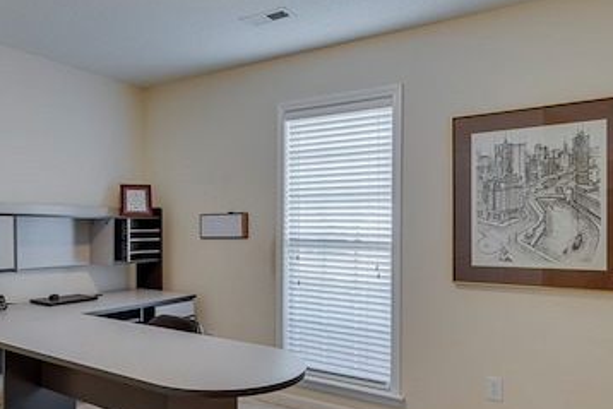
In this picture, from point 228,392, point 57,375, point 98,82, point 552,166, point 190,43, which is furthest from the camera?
point 98,82

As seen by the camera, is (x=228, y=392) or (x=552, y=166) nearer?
(x=228, y=392)

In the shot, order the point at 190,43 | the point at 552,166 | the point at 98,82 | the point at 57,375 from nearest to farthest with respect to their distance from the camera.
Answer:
the point at 57,375 → the point at 552,166 → the point at 190,43 → the point at 98,82

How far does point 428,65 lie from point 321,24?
0.70 m

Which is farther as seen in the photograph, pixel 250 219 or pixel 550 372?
pixel 250 219

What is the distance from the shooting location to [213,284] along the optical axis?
4175mm

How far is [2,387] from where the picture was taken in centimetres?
260

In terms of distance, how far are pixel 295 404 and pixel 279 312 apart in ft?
2.21

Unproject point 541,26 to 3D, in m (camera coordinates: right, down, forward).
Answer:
(1.24, -0.94, 3.09)

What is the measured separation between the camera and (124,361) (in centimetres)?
195

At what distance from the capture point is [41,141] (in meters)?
3.73

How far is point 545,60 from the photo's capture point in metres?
3.07

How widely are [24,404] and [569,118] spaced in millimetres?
3226

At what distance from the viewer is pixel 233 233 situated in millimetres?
4068

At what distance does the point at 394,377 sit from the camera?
3.38 metres

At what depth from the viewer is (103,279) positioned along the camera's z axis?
4.16 metres

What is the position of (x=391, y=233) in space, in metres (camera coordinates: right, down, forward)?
(0.53, 0.20, 3.46)

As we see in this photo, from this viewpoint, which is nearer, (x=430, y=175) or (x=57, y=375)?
(x=57, y=375)

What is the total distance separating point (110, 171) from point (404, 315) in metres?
2.62

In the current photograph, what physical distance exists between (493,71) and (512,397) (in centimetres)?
185

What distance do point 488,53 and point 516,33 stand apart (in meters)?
0.16

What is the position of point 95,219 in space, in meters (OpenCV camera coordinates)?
(-1.68, 0.12, 4.01)

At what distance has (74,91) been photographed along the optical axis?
399 cm
